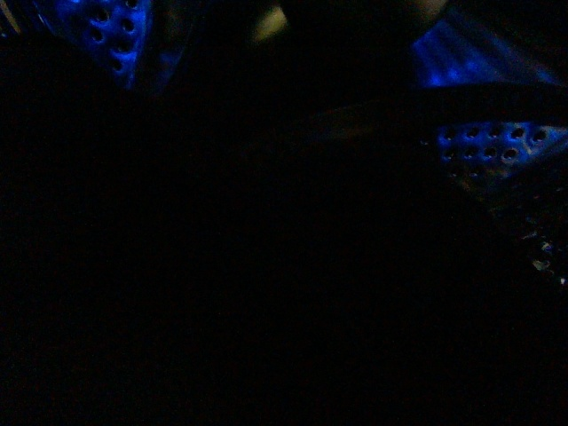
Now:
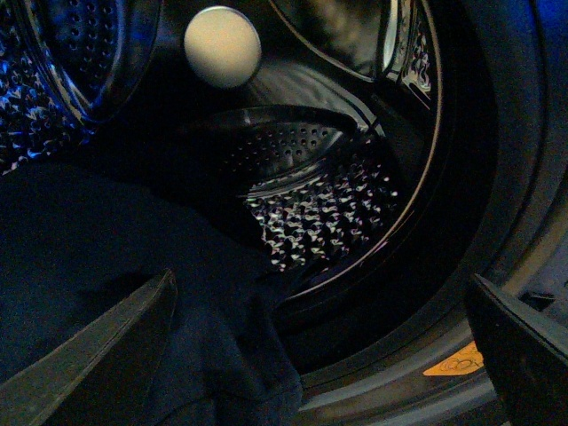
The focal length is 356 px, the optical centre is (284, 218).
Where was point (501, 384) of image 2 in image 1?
on the gripper
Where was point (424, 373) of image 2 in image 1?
out of view
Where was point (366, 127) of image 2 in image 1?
out of view
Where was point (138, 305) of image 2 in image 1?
on the gripper
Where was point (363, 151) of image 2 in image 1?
out of view
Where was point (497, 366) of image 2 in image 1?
on the gripper
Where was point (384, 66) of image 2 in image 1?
out of view
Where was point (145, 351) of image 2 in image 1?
on the gripper
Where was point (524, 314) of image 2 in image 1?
on the gripper
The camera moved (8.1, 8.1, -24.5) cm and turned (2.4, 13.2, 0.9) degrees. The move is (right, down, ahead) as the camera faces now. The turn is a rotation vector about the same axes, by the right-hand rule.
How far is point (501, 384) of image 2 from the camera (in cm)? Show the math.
In image 1: it moves with the camera, so can't triangulate
Depth by eye ≈ 8.4 cm
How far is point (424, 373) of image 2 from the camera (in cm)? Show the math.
In image 1: out of view, so can't triangulate
Depth by eye ≈ 23.3 cm
